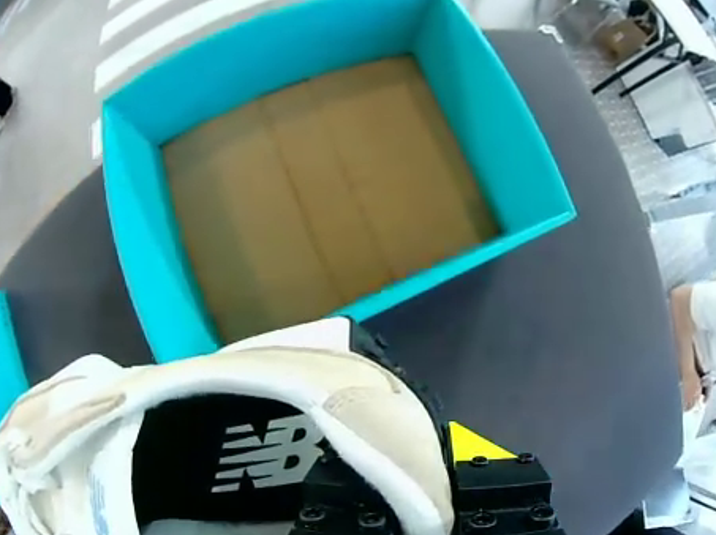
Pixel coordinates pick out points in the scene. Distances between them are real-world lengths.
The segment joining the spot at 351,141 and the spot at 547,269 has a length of 30.2 centimetres.
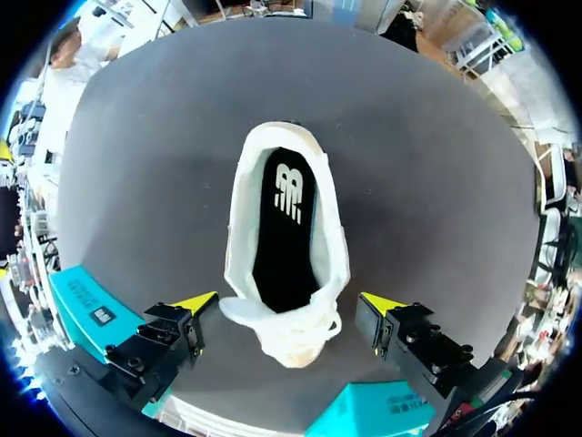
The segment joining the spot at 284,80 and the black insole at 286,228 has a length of 20.9 centimetres.
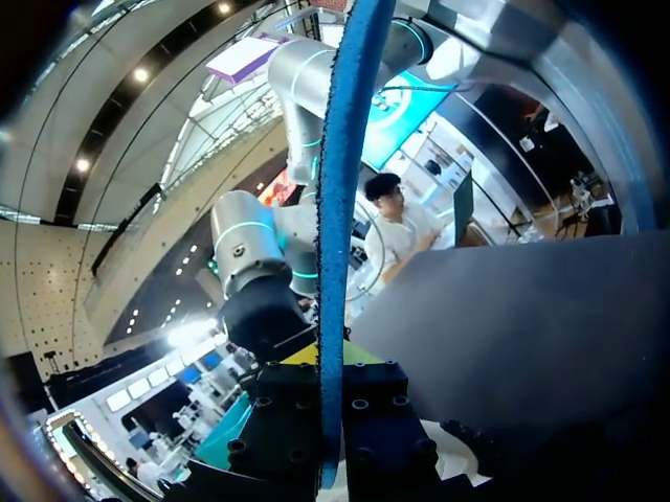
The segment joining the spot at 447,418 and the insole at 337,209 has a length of 27.6 centimetres.
